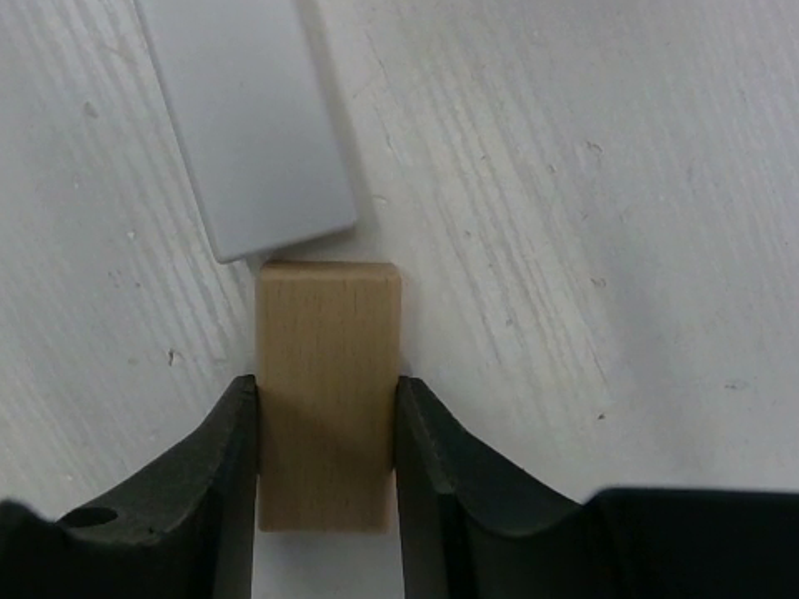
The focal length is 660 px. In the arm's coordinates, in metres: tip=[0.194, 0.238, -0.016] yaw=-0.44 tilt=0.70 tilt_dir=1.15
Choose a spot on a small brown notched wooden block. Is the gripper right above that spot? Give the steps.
Small brown notched wooden block: at (328, 318)
Where the gripper would land: (333, 375)
Offset right in the picture ≈ -0.001 m
Offset up in the picture ≈ 0.017 m
Picture right, in the arm's axes = (cos(yaw), sin(yaw)) = (cos(-0.44), sin(-0.44)) = (0.905, -0.426)
Picture up, in the arm's axes = (-sin(yaw), cos(yaw)) = (0.426, 0.905)
Move = offset right × picture right + offset up × picture up = -0.001 × (0.905, -0.426) + 0.017 × (0.426, 0.905) = (0.006, 0.016) m
New position = tip + move = (0.194, 0.238) + (0.006, 0.016) = (0.200, 0.254) m
Distance to move = √(0.006² + 0.016²) = 0.017 m
Lined up (within 0.02 m)? 0.017 < 0.02, so yes
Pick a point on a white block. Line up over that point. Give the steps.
White block: at (217, 4)
Where the gripper would land: (333, 375)
Offset right in the picture ≈ -0.022 m
Offset up in the picture ≈ 0.077 m
Picture right, in the arm's axes = (cos(yaw), sin(yaw)) = (cos(-0.44), sin(-0.44)) = (0.905, -0.426)
Picture up, in the arm's axes = (-sin(yaw), cos(yaw)) = (0.426, 0.905)
Move = offset right × picture right + offset up × picture up = -0.022 × (0.905, -0.426) + 0.077 × (0.426, 0.905) = (0.013, 0.079) m
New position = tip + move = (0.194, 0.238) + (0.013, 0.079) = (0.207, 0.317) m
Distance to move = √(0.013² + 0.079²) = 0.080 m
Lined up before moving (within 0.02 m)? 0.080 ≥ 0.02, so no
